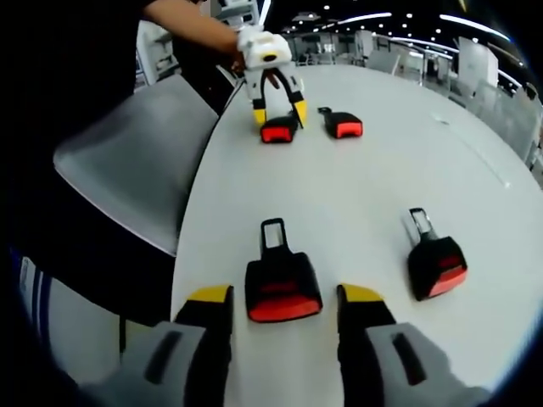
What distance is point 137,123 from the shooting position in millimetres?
194

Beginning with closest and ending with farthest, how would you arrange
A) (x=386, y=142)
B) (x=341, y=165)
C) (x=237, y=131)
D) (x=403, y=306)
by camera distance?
(x=403, y=306) → (x=341, y=165) → (x=386, y=142) → (x=237, y=131)

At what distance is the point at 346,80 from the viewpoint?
631 mm

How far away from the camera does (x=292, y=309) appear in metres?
0.096

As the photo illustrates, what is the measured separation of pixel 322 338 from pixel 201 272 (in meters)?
0.118

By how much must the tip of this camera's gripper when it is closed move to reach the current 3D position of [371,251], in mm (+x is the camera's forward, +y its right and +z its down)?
(11, 76, -25)

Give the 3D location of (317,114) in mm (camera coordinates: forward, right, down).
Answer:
(341, 85, -200)

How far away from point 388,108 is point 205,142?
469 millimetres

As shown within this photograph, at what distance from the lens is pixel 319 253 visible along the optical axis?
0.475 feet

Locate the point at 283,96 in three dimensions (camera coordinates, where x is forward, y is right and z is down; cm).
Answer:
(49.2, 1.8, -35.7)

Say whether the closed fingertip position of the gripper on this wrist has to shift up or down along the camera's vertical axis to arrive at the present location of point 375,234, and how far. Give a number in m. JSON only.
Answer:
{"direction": "up", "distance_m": 0.038}

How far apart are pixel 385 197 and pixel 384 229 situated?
43 mm

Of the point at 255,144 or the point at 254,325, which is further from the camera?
the point at 255,144

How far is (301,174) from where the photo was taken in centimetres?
21.5

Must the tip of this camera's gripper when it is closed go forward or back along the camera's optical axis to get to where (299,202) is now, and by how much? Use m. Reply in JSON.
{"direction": "forward", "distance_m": 0.060}

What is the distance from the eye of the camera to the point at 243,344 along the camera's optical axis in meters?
0.102

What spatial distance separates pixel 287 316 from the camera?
96 mm

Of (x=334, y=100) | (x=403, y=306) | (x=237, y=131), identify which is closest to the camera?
(x=403, y=306)

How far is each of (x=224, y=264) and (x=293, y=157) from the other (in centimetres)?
16.7

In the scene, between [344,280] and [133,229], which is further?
[133,229]

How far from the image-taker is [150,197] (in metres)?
0.188

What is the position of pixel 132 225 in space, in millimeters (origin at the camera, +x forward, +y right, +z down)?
(148, -159, 19)

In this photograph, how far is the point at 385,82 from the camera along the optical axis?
61.4cm

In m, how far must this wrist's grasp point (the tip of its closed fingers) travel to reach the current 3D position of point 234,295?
0.041

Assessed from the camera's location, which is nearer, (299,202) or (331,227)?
(331,227)

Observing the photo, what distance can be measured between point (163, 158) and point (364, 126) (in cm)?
35.6

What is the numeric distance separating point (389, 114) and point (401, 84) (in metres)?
0.675
